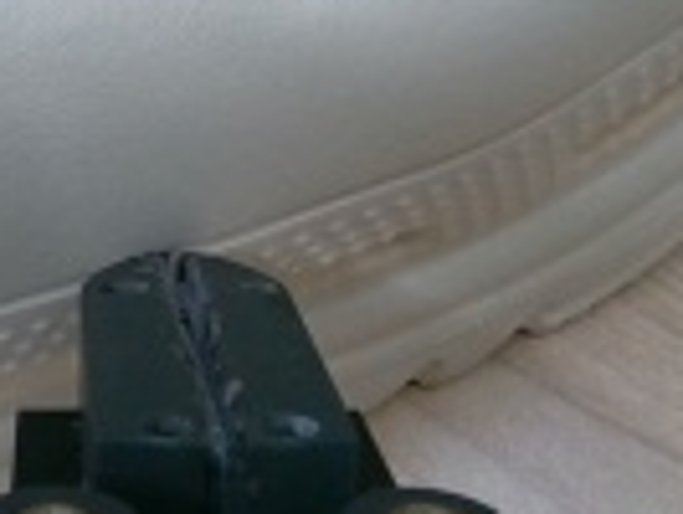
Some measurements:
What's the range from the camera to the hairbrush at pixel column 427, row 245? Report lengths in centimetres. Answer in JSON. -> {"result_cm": null}
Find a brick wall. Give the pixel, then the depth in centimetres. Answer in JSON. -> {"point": null, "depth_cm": null}
